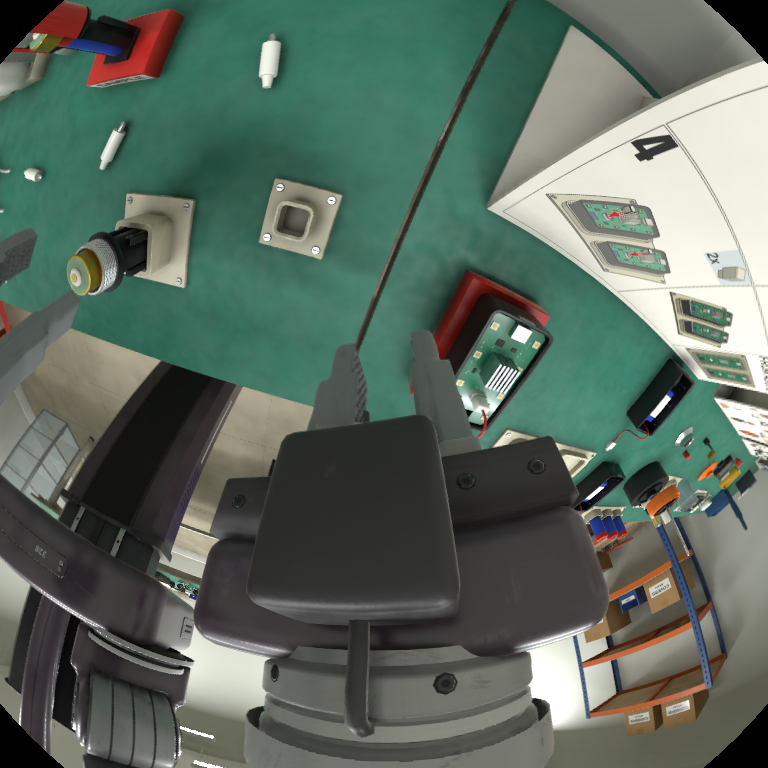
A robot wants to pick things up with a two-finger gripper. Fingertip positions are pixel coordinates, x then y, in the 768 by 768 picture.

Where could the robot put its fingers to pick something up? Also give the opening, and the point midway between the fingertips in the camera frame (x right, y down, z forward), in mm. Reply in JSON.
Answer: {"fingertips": [[34, 187], [39, 158]], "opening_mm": 33, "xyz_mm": [-365, -222, 97]}

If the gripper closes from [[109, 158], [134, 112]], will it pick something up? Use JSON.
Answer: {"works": false, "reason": "finger_hits_object"}

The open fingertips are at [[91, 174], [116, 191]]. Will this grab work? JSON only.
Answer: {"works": false, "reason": "misses"}

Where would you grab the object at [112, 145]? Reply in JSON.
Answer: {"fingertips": [[108, 132], [123, 156]]}

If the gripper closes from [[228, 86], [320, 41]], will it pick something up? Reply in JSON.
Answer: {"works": true}

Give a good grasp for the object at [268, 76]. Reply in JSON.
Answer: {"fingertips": [[248, 65], [296, 59]]}

